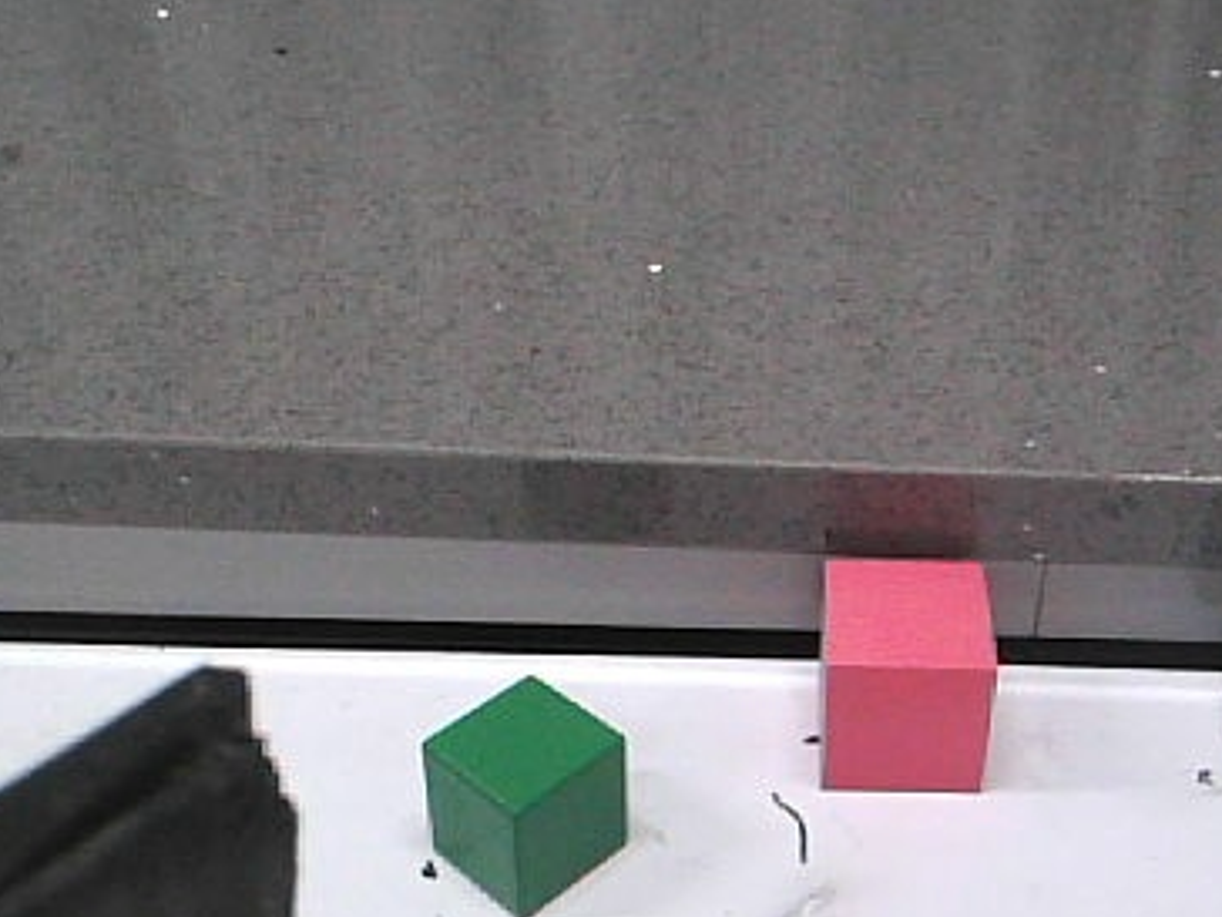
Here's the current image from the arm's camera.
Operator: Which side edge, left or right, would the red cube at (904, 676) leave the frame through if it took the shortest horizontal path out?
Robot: right
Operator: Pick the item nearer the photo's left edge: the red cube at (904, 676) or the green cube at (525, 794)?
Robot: the green cube
